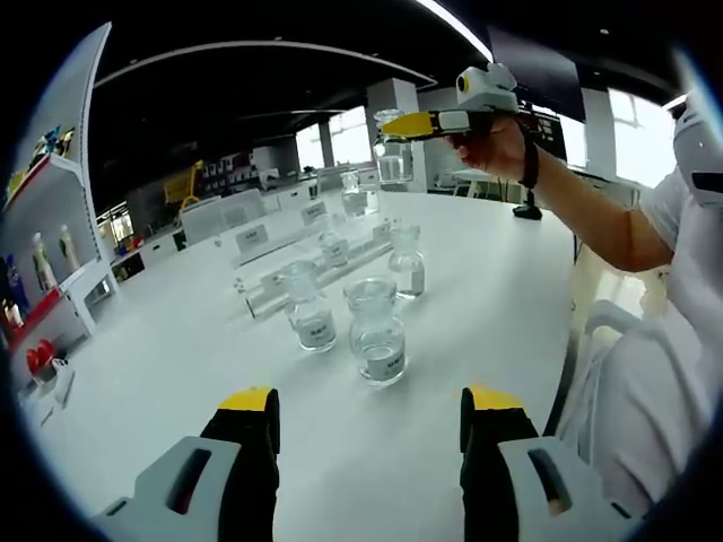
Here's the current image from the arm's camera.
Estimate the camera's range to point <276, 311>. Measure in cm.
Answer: 32.4
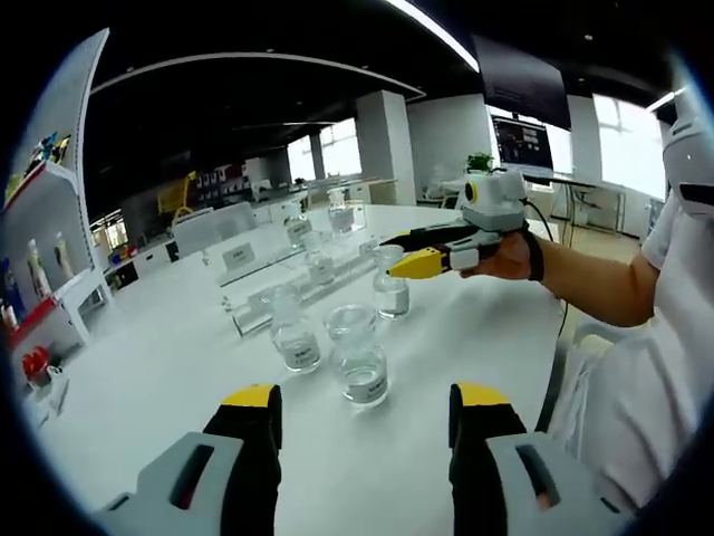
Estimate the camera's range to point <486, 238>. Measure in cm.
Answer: 24.0
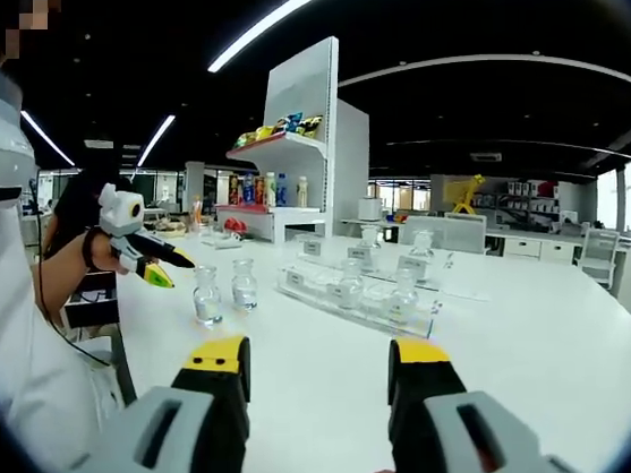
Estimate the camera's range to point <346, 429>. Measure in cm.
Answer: 16.1
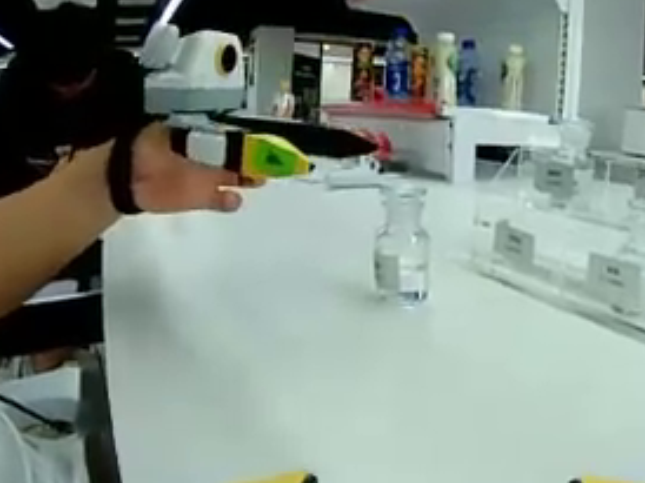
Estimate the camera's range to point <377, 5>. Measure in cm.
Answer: 149.6
